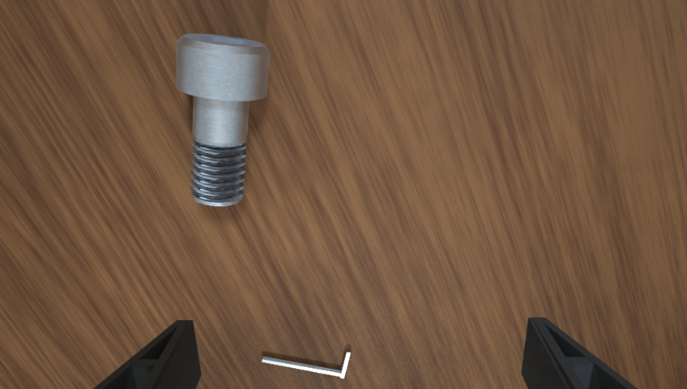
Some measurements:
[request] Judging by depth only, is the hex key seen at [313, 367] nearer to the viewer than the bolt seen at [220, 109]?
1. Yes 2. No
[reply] 2. No
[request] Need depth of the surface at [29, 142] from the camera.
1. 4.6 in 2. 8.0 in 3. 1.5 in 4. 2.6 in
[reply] 2. 8.0 in
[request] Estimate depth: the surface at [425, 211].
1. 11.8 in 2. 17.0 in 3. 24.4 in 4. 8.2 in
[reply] 4. 8.2 in
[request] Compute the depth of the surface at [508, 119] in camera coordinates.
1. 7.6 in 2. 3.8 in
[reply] 1. 7.6 in
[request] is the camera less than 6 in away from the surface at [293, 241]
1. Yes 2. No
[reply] 2. No
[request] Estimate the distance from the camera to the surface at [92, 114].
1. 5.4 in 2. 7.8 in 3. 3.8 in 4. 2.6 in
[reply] 2. 7.8 in
